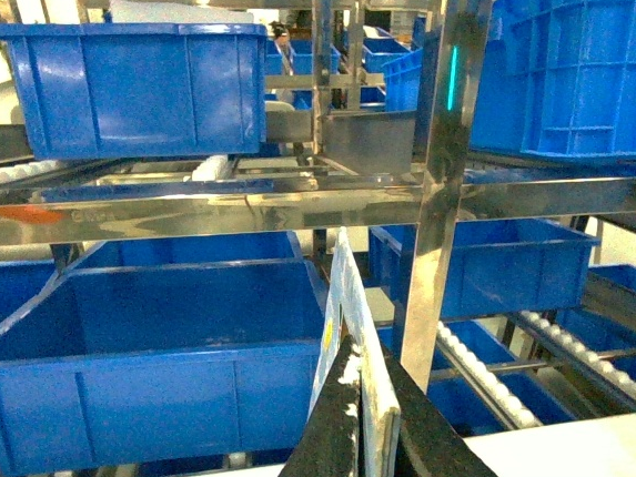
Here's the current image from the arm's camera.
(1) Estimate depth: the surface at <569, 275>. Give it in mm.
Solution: 1153 millimetres.
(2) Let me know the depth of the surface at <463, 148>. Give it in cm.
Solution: 38.7 centimetres.
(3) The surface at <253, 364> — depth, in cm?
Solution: 57.4 centimetres.
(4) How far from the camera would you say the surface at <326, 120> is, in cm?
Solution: 101.9 centimetres.
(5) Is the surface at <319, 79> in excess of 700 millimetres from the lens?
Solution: Yes.
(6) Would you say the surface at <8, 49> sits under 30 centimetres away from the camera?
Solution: No.
